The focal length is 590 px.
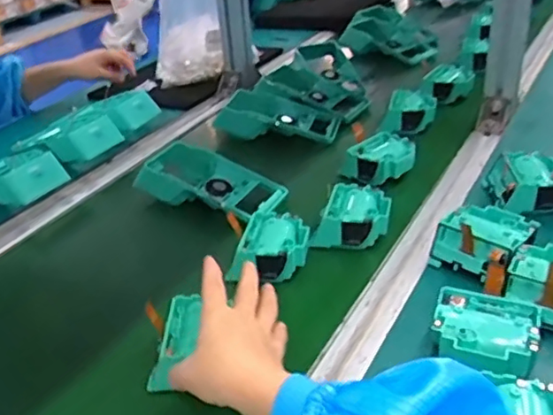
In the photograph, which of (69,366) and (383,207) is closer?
(383,207)

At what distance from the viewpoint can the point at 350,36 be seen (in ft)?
4.01

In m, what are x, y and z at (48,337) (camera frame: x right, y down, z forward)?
(-0.324, 0.185, 0.814)

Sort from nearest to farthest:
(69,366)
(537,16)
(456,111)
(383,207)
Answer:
(383,207) → (69,366) → (456,111) → (537,16)

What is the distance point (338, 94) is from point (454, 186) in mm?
316

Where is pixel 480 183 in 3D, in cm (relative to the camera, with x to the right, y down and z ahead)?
(24.1, -2.9, 72.6)

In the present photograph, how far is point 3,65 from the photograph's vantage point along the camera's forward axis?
1041mm

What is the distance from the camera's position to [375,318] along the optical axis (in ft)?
1.75

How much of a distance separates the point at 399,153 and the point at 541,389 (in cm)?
37.8

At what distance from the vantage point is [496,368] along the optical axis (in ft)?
1.47

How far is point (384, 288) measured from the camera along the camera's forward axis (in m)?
0.56

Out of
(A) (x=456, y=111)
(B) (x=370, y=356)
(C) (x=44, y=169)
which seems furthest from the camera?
(A) (x=456, y=111)

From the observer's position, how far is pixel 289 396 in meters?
0.35

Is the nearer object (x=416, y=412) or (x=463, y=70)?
(x=416, y=412)

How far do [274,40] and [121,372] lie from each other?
852mm

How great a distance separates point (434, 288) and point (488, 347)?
0.442ft

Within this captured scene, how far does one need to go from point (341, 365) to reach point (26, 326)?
507 mm

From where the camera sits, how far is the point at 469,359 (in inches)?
17.88

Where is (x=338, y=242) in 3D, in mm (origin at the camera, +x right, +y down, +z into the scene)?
(64, 37, 631)

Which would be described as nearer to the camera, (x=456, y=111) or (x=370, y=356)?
(x=370, y=356)

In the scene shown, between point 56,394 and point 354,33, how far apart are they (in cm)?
87.3

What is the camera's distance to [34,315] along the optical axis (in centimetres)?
80.0

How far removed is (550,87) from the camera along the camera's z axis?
114.9 cm
